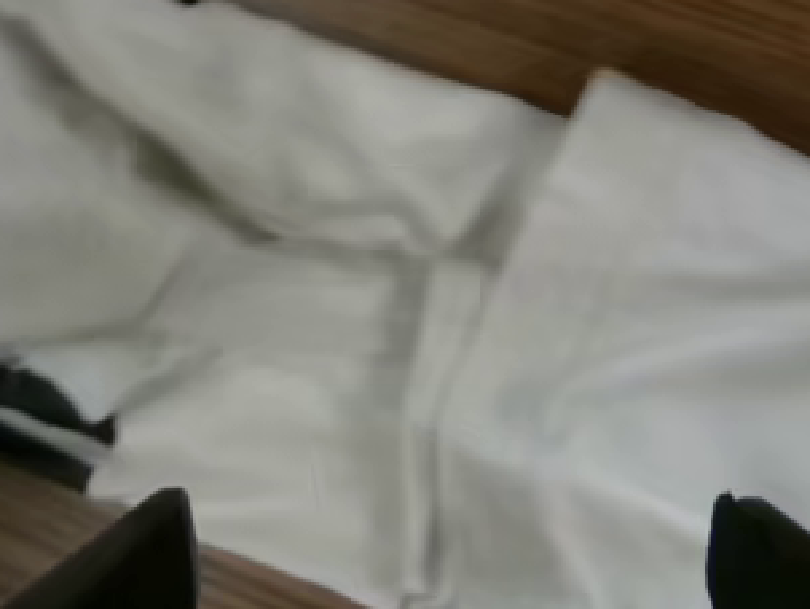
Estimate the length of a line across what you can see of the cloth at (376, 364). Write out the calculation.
True size ~ 15.4 cm
Endpoints: (303, 575), (473, 89)
Size in pixels = sqrt((473 - 303)**2 + (575 - 89)**2) = 515 px
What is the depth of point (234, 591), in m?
0.273
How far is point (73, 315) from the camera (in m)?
0.237
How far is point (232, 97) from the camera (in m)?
0.233
